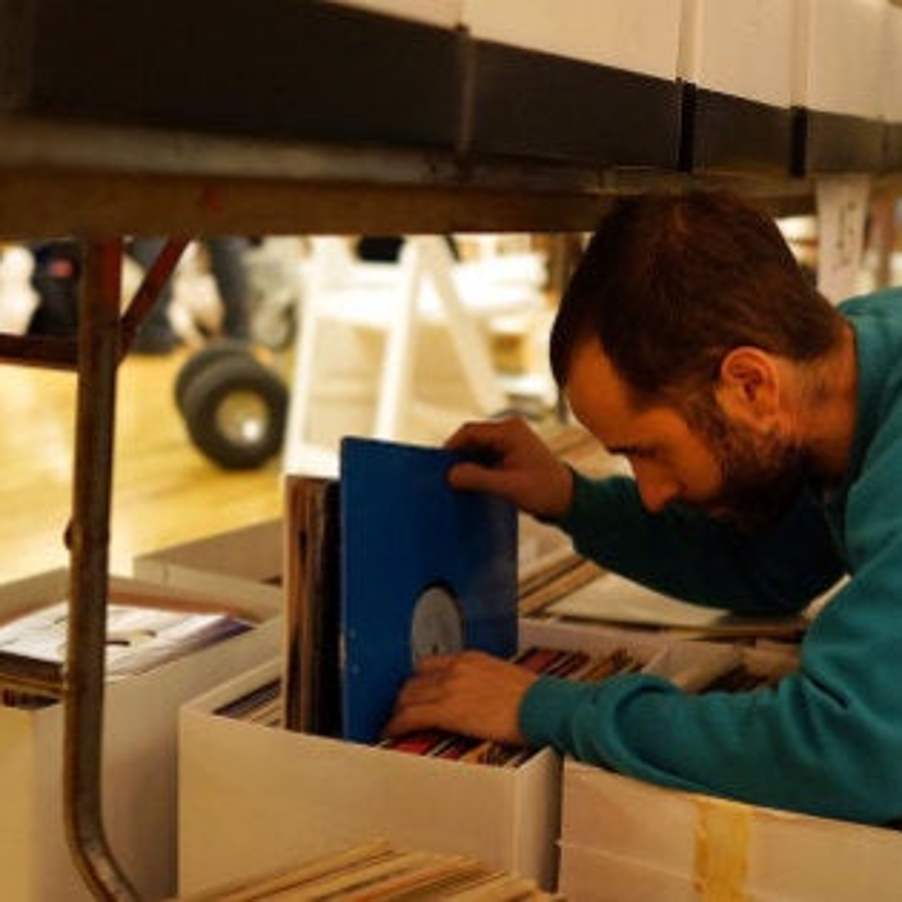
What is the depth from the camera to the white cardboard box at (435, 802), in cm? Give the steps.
Edges: (197, 698), (700, 688)
True span across the line of sight ≈ 29.7 cm
Span in pixels = √((700 - 197)² + (698 - 688)²) = 503 px
Focal length ≈ 1710 px
Depth = focal length × true span / span in pixels = 1710 × 29.7 / 503 = 101.0 cm
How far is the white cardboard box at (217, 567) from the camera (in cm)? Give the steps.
Edges: (133, 574), (285, 535)
True span across the line of sight ≈ 14.1 cm
Span in pixels = √((285 - 133)² + (574 - 535)²) = 157 px
Depth = focal length × true span / span in pixels = 1710 × 14.1 / 157 = 153.6 cm
